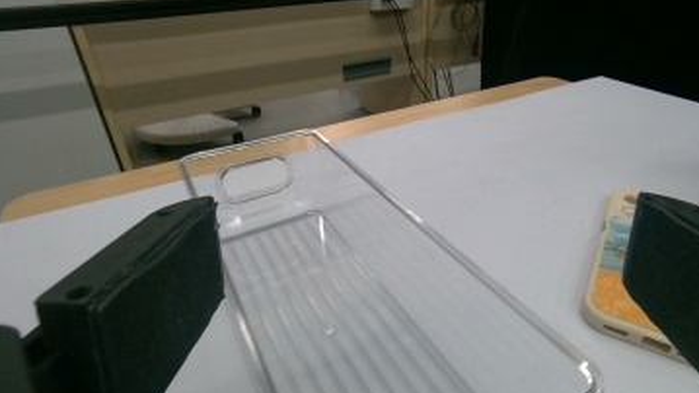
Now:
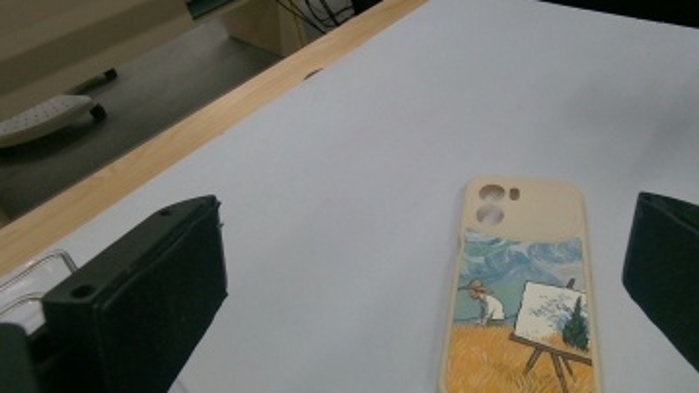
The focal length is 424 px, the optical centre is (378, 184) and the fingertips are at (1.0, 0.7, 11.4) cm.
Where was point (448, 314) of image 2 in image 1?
[594, 262]
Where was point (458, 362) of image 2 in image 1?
[604, 290]
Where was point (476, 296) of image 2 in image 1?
[620, 255]
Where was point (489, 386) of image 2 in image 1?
[633, 309]
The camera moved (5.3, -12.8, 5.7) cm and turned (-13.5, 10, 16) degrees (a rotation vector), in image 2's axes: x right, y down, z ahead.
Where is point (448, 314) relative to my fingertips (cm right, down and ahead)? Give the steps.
Match in image 1: (594, 262)
Lens distortion: small
Without the rotation = (594, 262) rotated by (13.5, -10, -16) degrees = (507, 112)
Disparity in y = 112 − 314 = -202 px
Pixels from centre = 112 − 184 = -72 px
Depth = (focal length × move down − pixels from centre × move ahead) / disparity = (424 × (-12.8) − (-72) × 5.7) / (-202) = (-5427.2 − (-410.4)) / (-202) = -5016.8 / (-202) = 24.8 cm
Right of the camera = (x − centre x) × depth / focal length = (448 − 378) × 24.8 / 424 = 4.1 cm
Down from the camera = (y − centre y) × depth / focal length = (314 − 184) × 24.8 / 424 = 7.6 cm
From the fingertips = (right, down, depth) − fingertips = (4.1, 7.6, 24.8) − (1.0, 0.7, 11.4) = (3.1, 6.9, 13.4) cm
Between the fingers? no
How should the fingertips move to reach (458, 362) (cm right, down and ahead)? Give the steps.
Match in image 1: (604, 290)
Lens distortion: small
Without the rotation = (604, 290) rotated by (13.5, -10, -16) degrees = (519, 135)
Disparity in y = 135 − 362 = -227 px
Pixels from centre = 135 − 184 = -49 px
Depth = (focal length × move down − pixels from centre × move ahead) / disparity = (424 × (-12.8) − (-49) × 5.7) / (-227) = (-5427.2 − (-279.3)) / (-227) = -5147.9 / (-227) = 22.7 cm
Right of the camera = (x − centre x) × depth / focal length = (458 − 378) × 22.7 / 424 = 4.3 cm
Down from the camera = (y − centre y) × depth / focal length = (362 − 184) × 22.7 / 424 = 9.5 cm
From the fingertips = (right, down, depth) − fingertips = (4.3, 9.5, 22.7) − (1.0, 0.7, 11.4) = (3.3, 8.8, 11.3) cm
Between the fingers? no
